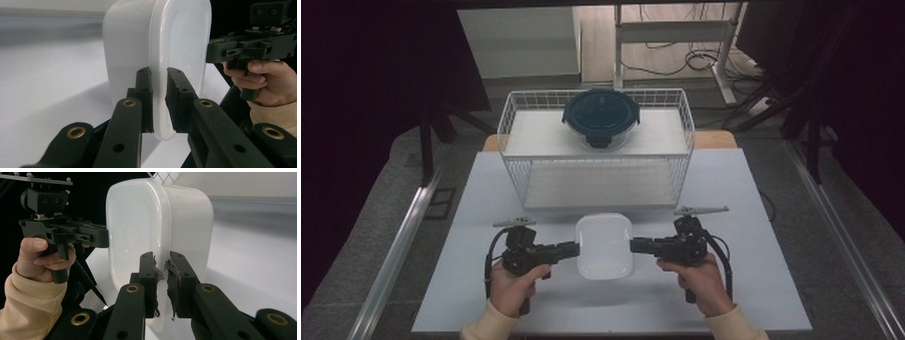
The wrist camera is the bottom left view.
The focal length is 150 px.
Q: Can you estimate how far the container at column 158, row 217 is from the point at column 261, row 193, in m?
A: 0.199 meters
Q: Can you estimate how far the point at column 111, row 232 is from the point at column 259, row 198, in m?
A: 0.211 meters
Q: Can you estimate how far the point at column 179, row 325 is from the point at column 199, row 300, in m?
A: 0.162 meters
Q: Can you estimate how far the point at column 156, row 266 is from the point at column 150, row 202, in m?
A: 0.044 meters
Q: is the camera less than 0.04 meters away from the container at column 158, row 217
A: no
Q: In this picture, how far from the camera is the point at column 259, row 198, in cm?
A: 21.3 centimeters
